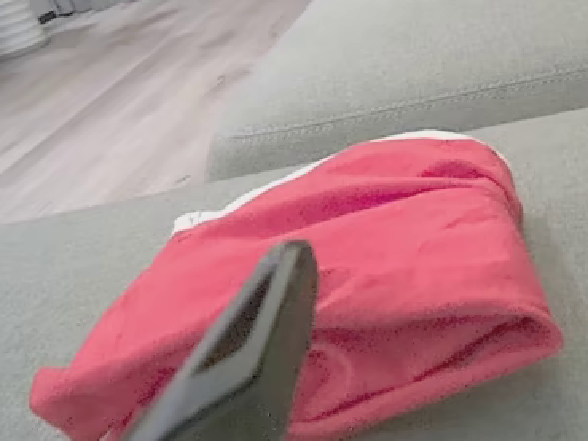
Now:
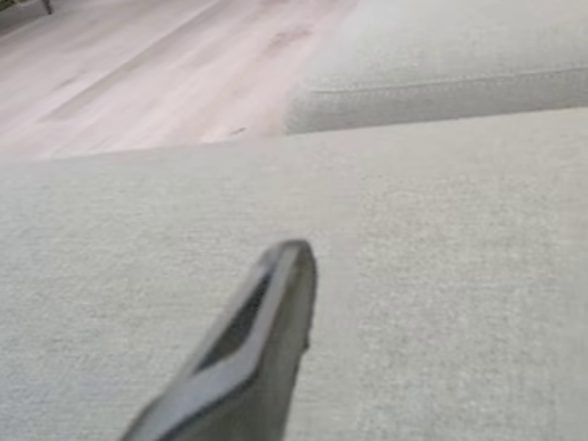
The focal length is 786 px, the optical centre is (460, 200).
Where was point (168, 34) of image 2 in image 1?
[109, 87]
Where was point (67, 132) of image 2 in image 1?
[12, 198]
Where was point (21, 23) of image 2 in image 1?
out of view
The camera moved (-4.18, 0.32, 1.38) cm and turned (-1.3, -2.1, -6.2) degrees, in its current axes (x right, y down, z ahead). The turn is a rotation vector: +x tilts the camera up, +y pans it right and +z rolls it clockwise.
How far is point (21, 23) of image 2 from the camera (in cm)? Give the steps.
Match in image 1: out of view, so can't triangulate
Estimated depth: about 289.2 cm
